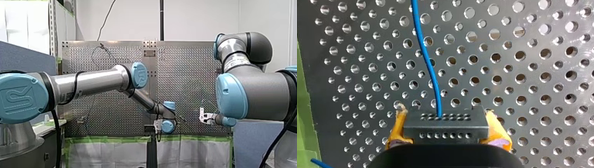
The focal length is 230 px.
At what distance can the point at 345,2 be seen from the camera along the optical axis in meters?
0.223

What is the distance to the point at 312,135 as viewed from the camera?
268 millimetres

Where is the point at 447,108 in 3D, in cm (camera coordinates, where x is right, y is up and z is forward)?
(0.2, -2.4, 22.8)

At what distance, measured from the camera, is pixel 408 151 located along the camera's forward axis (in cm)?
8.3

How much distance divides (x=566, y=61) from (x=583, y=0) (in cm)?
4.9

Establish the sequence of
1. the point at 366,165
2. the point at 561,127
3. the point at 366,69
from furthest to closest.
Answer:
the point at 366,165
the point at 366,69
the point at 561,127

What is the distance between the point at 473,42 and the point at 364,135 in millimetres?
154

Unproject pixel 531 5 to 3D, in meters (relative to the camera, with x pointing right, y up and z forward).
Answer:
(0.070, 0.064, 0.193)

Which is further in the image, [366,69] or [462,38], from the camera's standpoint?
[366,69]

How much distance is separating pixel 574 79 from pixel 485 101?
77 mm

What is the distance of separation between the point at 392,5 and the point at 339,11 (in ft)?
0.179

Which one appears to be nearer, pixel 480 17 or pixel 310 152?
pixel 480 17

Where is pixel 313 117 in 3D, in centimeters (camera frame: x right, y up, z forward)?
(-14.9, -3.8, 26.2)

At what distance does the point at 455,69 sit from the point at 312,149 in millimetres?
198

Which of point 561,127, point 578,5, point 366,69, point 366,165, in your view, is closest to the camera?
point 578,5

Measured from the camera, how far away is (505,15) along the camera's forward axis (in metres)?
0.198

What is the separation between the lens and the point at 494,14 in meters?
0.201

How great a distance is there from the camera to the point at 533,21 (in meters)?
0.196

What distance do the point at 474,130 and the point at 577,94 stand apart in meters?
0.135

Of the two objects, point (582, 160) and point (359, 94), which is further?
point (359, 94)

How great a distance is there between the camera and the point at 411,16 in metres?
0.214

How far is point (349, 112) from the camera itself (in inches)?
9.88

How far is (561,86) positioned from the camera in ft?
0.669
